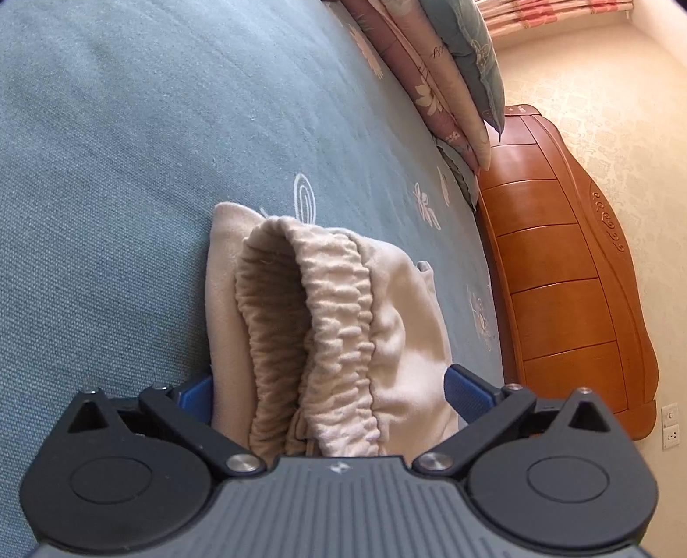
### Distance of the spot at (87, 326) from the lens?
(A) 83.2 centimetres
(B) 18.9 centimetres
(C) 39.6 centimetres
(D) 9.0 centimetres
(D) 9.0 centimetres

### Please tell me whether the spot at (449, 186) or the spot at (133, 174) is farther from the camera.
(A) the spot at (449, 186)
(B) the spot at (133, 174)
(A) the spot at (449, 186)

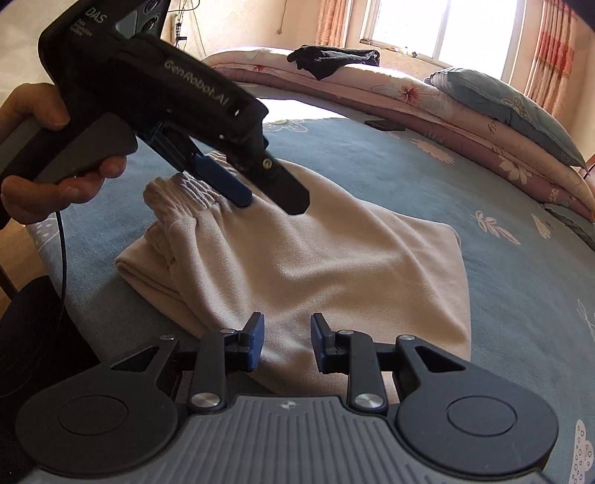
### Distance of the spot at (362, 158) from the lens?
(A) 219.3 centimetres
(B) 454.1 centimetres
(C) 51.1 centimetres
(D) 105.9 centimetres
(C) 51.1 centimetres

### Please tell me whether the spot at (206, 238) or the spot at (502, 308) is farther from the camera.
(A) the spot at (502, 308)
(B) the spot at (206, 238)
(A) the spot at (502, 308)

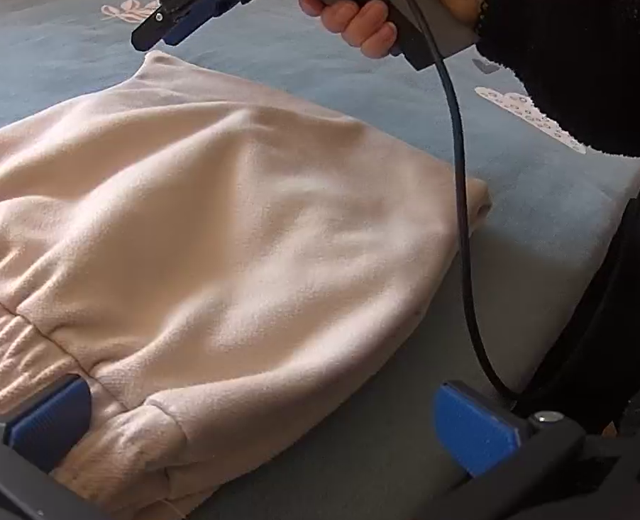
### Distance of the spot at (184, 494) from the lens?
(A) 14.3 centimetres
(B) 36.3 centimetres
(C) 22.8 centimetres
(A) 14.3 centimetres

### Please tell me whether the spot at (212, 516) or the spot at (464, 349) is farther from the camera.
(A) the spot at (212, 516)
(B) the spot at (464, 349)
(B) the spot at (464, 349)

